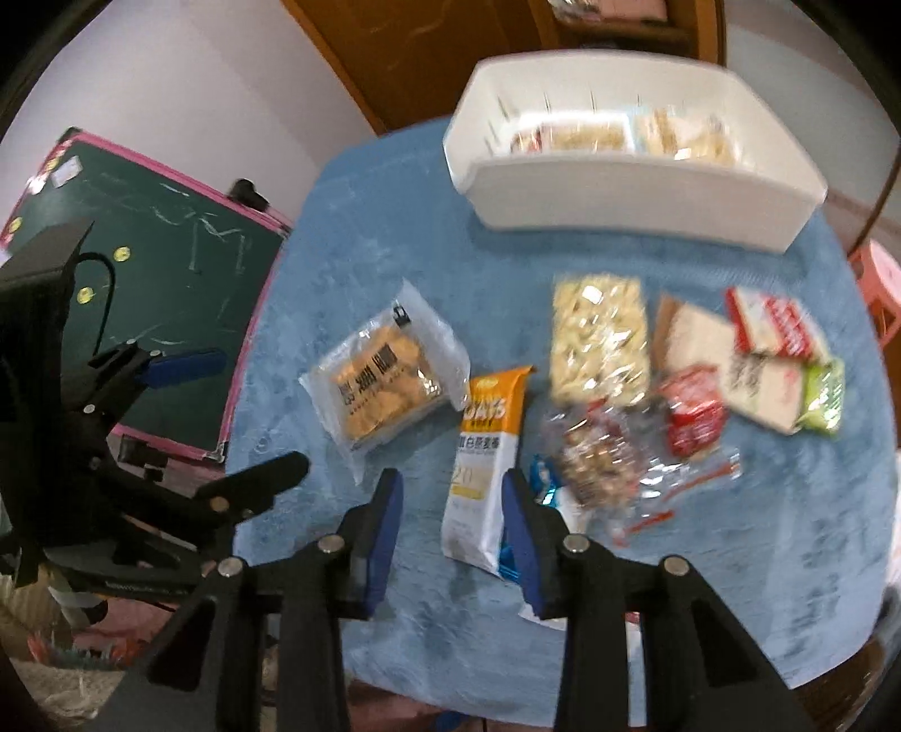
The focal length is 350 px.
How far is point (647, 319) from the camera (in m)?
0.210
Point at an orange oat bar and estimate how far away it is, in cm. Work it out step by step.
Location: (485, 456)
Endpoints: (468, 564), (499, 371)
Apparent span = sqrt((499 - 468)^2 + (564 - 371)^2) = 195 px
True span ≈ 11.7 cm
Depth = focal length * true span / apparent span = 350 * 11.7 / 195 = 21.0 cm
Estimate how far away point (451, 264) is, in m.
0.284
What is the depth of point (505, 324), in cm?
24.8
